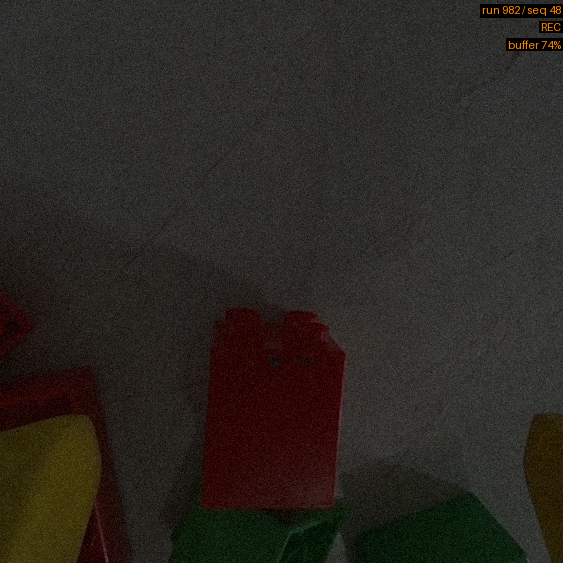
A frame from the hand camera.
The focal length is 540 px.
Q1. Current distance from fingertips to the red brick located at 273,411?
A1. Approx. 3.4 cm

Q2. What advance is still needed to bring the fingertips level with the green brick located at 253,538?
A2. Approx. 1.7 cm

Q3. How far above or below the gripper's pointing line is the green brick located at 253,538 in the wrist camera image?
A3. 5.0 cm down

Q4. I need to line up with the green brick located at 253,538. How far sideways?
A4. 1.4 cm to the left

